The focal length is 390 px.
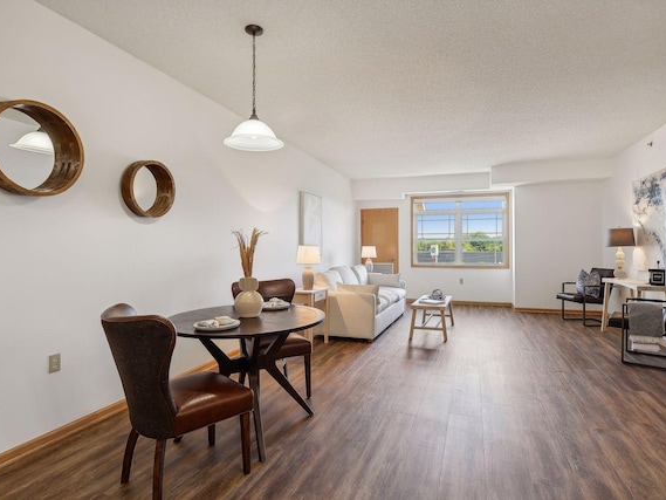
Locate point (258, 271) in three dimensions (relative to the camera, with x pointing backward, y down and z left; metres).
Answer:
(-4.58, 0.25, 0.87)

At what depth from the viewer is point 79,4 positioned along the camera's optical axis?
236cm

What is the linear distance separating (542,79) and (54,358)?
13.7ft

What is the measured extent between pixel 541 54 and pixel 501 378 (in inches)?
106

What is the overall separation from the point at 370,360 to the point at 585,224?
4.94 m

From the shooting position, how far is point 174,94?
340cm

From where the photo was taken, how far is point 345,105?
155 inches

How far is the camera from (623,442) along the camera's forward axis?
2.33m

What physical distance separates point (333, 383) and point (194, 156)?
2405 millimetres

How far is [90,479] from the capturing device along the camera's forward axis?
2045mm

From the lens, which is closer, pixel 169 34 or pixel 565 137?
pixel 169 34

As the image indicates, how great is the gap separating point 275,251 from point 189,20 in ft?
9.55

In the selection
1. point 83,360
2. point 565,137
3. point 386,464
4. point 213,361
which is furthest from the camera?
point 565,137

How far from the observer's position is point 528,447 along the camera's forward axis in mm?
2285

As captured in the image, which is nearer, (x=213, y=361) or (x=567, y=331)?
(x=213, y=361)

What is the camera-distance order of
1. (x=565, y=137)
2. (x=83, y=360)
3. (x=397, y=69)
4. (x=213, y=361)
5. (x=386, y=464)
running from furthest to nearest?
1. (x=565, y=137)
2. (x=213, y=361)
3. (x=397, y=69)
4. (x=83, y=360)
5. (x=386, y=464)

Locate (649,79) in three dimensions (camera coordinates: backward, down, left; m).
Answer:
(-3.25, -1.45, -2.69)

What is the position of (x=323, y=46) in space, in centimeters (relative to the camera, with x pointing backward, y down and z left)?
(-277, -144, 6)

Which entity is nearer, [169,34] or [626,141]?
[169,34]

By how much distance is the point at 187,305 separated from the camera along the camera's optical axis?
3512 mm

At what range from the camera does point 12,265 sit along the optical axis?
7.41ft

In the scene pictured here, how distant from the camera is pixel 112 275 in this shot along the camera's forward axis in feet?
9.30

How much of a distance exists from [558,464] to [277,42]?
3141 millimetres
